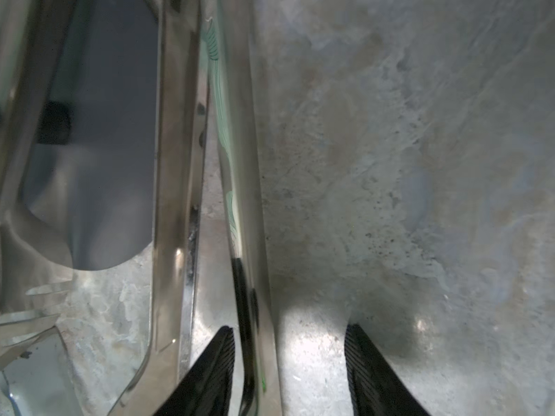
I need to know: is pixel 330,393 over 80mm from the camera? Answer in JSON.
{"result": true}
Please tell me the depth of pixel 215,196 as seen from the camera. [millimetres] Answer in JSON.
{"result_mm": 106}
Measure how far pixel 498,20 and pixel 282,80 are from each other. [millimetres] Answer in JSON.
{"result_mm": 71}
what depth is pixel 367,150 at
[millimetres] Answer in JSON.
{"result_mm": 86}
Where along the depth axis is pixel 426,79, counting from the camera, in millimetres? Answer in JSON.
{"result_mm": 78}
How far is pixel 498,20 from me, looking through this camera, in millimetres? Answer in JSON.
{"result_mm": 70}
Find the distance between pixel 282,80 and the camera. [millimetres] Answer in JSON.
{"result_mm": 91}
